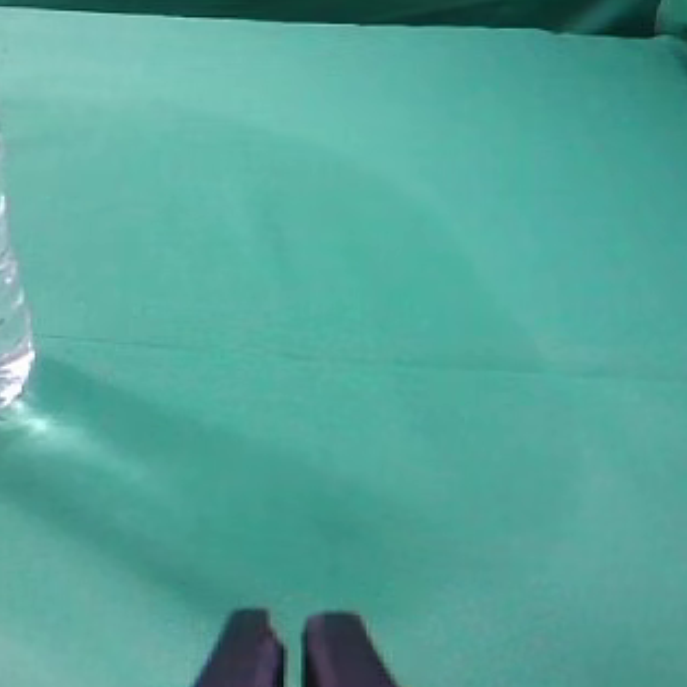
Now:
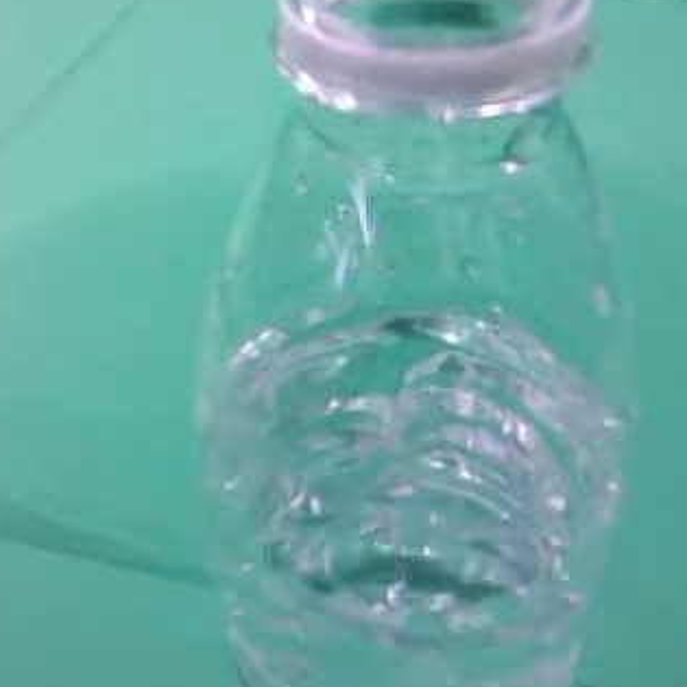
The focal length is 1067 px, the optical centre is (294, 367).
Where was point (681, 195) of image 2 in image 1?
[163, 123]
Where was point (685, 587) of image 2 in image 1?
[132, 292]
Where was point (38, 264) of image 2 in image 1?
out of view
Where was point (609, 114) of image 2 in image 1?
[123, 85]
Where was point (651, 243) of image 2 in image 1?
[139, 147]
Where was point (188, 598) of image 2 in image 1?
out of view
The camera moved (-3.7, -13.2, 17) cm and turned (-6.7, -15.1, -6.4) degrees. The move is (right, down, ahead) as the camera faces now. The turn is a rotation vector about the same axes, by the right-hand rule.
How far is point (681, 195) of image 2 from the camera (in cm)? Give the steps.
Same point in image 1: (163, 123)
Lens distortion: small
With the camera's turn undone = (163, 123) rotated by (6.7, 15.1, 6.4) degrees = (483, -13)
Disparity in y = -13 - 195 = -208 px
Pixels from centre = -13 - 367 = -380 px
Depth = (focal length × move down - pixels from centre × move ahead) / disparity = (1067 × (-13.2) - (-380) × 17) / (-208) = (-14084.4 - (-6460)) / (-208) = -7624.4 / (-208) = 36.7 cm
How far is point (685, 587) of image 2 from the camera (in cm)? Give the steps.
Same point in image 1: (132, 292)
Lens distortion: small
With the camera's turn undone = (132, 292) rotated by (6.7, 15.1, 6.4) degrees = (431, 163)
Disparity in y = 163 - 587 = -424 px
Pixels from centre = 163 - 367 = -204 px
Depth = (focal length × move down - pixels from centre × move ahead) / disparity = (1067 × (-13.2) - (-204) × 17) / (-424) = (-14084.4 - (-3468)) / (-424) = -10616.4 / (-424) = 25.0 cm
